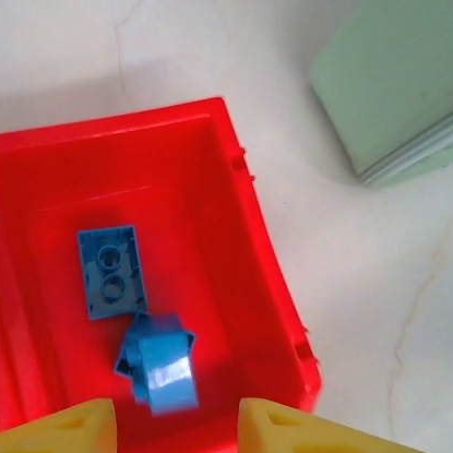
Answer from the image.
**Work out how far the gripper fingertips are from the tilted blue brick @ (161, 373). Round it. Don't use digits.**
Eleven centimetres

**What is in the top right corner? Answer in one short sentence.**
It is a pale green object that looks like a book or box.

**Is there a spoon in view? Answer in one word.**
No

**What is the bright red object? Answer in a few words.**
A red plastic bin

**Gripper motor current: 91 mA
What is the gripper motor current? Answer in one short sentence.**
The gripper motor current is 91 mA.

